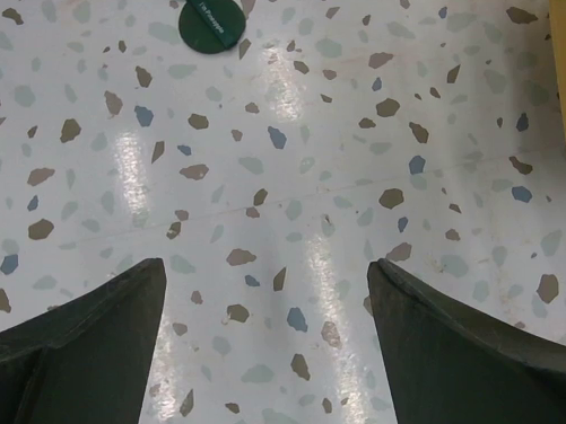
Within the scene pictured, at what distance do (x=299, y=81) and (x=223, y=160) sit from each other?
8.7cm

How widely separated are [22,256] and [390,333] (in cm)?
28.7

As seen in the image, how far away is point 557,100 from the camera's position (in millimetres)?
353

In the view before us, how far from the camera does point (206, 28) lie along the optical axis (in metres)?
0.346

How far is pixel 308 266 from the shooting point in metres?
0.321

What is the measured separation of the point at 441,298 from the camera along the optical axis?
0.107 m

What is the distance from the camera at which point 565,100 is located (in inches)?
9.40

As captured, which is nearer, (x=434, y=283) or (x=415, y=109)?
(x=434, y=283)

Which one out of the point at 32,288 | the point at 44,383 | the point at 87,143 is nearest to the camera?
the point at 44,383

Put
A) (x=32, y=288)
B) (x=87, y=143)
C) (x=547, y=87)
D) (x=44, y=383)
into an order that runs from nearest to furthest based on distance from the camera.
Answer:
(x=44, y=383)
(x=32, y=288)
(x=87, y=143)
(x=547, y=87)

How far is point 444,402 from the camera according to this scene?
0.288 ft

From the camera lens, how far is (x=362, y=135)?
1.119 ft

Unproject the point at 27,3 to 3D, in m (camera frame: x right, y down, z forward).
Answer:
(-0.205, -0.168, 0.348)

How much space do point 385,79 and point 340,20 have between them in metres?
0.061

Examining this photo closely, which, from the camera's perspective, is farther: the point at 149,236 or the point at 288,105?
the point at 288,105

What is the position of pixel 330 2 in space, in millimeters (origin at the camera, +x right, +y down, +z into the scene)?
(38, -169, 360)

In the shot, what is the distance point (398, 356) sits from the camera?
119mm

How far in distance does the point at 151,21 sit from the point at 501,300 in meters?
0.340

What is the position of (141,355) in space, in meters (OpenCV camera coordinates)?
(-0.040, 0.041, 0.124)

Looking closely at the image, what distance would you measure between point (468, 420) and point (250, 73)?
31.0 centimetres

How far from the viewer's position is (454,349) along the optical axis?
3.28 inches

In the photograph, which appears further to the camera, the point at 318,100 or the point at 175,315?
the point at 318,100

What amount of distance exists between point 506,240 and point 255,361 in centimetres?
20.3
